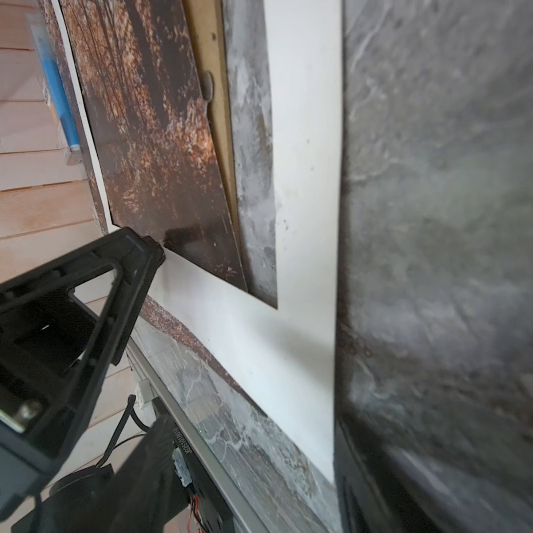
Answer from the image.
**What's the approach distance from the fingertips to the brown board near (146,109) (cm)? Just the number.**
10.6

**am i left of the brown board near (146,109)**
no

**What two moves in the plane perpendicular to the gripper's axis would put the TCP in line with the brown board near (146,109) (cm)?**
left 5.1 and up 8.4

